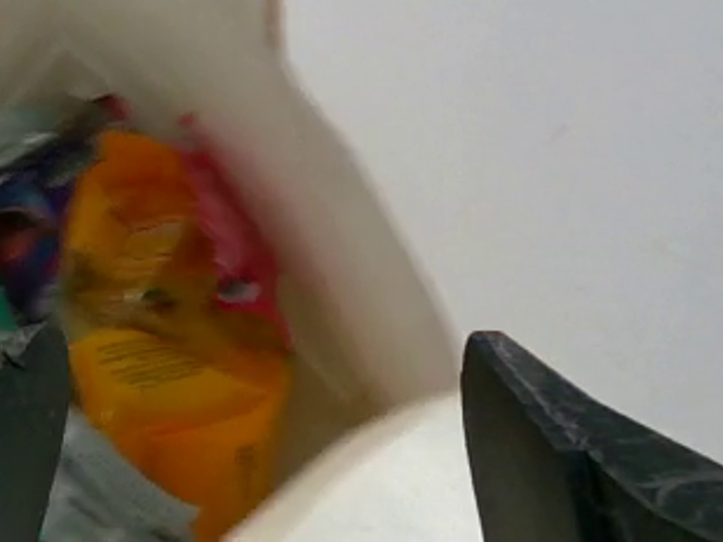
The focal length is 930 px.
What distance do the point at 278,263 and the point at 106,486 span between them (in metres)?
0.123

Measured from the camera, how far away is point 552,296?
0.534m

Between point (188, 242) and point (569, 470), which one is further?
point (188, 242)

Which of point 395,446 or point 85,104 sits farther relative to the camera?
point 395,446

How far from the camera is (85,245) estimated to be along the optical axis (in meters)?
0.376

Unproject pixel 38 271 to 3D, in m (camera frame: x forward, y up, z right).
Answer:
(0.454, 0.000, -0.163)

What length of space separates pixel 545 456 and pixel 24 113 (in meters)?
0.379

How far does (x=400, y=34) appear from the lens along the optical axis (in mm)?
558

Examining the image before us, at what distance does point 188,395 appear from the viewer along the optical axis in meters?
0.337

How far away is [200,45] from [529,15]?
1.064 ft

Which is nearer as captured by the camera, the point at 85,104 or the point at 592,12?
the point at 85,104

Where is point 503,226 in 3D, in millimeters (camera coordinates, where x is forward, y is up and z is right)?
(540, 26, 81)

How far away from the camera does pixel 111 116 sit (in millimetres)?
470

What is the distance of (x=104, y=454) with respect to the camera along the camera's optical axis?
322mm

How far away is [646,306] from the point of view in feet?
1.773

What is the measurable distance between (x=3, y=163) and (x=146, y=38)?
11.1cm

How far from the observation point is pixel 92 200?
0.386m

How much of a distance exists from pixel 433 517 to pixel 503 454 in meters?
0.390

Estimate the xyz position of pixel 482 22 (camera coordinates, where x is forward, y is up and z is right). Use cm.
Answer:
(56.7, 15.2, 7.3)

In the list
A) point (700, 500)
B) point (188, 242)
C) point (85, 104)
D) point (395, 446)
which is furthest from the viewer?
point (395, 446)

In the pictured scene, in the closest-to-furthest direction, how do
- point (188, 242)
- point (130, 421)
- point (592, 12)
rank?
point (130, 421), point (188, 242), point (592, 12)

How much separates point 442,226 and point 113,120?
0.194m

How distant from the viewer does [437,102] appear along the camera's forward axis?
55.1cm
